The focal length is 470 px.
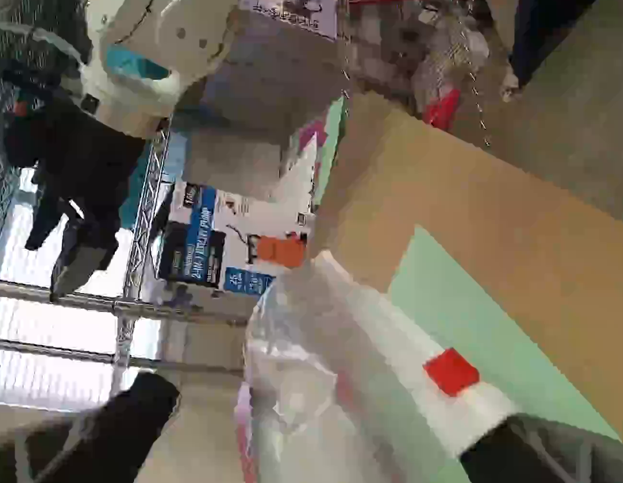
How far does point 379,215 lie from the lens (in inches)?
15.11

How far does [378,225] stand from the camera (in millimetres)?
383

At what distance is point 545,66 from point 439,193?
1273mm

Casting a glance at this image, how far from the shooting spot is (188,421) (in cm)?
115.0

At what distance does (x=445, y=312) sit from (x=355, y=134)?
25.7 cm

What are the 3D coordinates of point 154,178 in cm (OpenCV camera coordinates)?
(-28.6, -11.9, 84.6)

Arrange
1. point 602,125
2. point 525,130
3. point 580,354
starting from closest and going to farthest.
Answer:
point 580,354 < point 602,125 < point 525,130

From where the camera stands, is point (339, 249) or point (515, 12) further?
point (515, 12)

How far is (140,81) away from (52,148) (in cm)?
9.0

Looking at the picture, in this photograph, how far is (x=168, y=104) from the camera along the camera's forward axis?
0.389m

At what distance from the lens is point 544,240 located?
20.4 cm

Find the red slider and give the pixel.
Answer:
(449, 371)

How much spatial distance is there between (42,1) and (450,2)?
4.297ft

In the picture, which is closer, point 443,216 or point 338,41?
point 443,216

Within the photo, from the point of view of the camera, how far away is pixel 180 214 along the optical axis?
34.73 inches

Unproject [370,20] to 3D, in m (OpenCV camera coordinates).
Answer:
(0.264, -0.984, 2.072)

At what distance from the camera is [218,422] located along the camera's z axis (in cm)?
118.0

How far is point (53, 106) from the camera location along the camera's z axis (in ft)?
1.174
